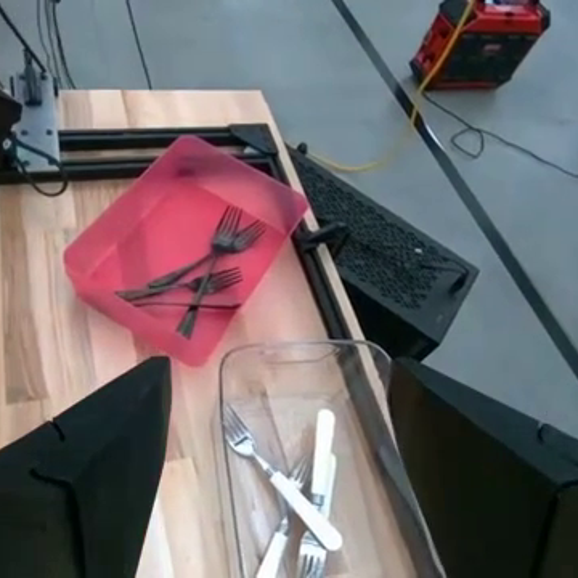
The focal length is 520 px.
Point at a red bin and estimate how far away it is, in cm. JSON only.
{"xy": [193, 241], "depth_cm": 65.6}
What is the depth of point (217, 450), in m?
0.52
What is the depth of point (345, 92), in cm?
239.1
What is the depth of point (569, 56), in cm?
298.5
